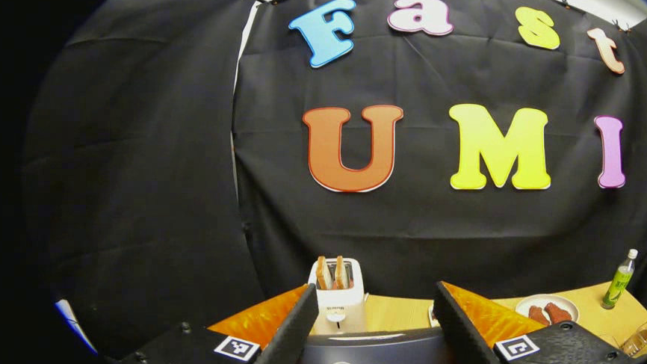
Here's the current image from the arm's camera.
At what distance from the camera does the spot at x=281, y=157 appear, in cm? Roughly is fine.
Around 78cm.
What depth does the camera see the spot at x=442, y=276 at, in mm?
642mm or so.
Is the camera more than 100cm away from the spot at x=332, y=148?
No.
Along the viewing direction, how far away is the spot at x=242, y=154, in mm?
Roughly 805mm.
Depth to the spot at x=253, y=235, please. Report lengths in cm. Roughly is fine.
Somewhere near 84cm.
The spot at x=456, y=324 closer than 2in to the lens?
No.
